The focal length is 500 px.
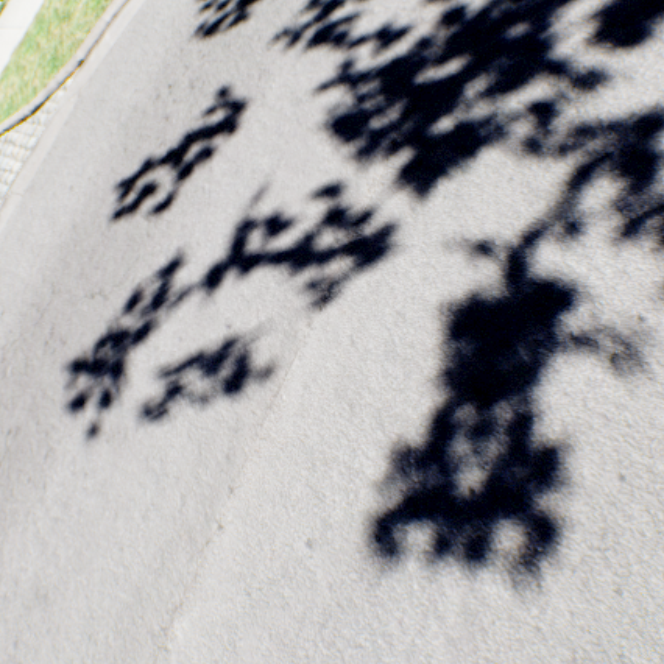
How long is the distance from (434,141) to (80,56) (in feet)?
16.2

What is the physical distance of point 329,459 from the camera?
3137 mm

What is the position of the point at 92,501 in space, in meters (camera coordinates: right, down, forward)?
(-1.84, 1.28, 3.76)

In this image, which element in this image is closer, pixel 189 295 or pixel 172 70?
pixel 189 295

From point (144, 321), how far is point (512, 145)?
3068 mm

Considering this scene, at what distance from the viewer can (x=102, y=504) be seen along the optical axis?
372cm

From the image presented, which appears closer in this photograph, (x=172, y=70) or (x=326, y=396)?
(x=326, y=396)

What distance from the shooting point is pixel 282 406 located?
3357mm

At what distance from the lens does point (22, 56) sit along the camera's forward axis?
20.9 ft

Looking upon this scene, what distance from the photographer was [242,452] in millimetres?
3382

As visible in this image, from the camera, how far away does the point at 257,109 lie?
424cm

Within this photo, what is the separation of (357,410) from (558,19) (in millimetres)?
2918

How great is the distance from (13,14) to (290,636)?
9095 millimetres

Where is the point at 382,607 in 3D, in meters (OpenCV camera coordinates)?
(0.25, 1.44, 2.81)

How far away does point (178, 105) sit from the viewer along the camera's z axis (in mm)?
4726

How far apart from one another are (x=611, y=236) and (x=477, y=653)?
2.24 metres

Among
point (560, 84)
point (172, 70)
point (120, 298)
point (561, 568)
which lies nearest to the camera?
point (561, 568)

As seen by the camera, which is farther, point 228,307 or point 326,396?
point 228,307

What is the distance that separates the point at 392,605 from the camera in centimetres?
280

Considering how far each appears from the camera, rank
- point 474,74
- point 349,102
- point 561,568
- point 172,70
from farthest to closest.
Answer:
point 172,70, point 349,102, point 474,74, point 561,568

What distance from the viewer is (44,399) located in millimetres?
4295

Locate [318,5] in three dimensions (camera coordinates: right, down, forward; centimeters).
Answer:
(-13, -299, 433)

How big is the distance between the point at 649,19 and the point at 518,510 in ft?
9.86
